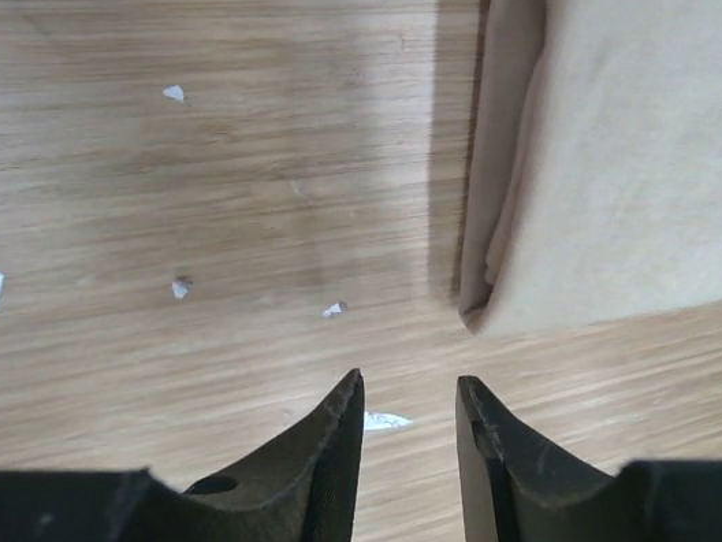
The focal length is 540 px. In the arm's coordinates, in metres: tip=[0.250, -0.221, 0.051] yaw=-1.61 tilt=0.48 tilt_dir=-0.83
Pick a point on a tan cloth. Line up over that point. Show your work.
Tan cloth: at (684, 147)
Where the gripper would land: (371, 311)
Offset right in the picture ~ 0.090 m
Offset up in the picture ~ 0.056 m
Picture right, in the arm's axes = (cos(yaw), sin(yaw)) = (cos(-1.61), sin(-1.61)) = (-0.039, -0.999)
Picture up, in the arm's axes = (-sin(yaw), cos(yaw)) = (0.999, -0.039)
Move = offset right * picture right + offset up * picture up = 0.090 * (-0.039, -0.999) + 0.056 * (0.999, -0.039) = (0.052, -0.092) m
Goal = tip + move = (0.250, -0.221) + (0.052, -0.092) = (0.302, -0.313) m
Length of the move = sqrt(0.052**2 + (-0.092)**2) = 0.106 m
Already lined up (within 0.02 m)? 0.106 >= 0.02, so no
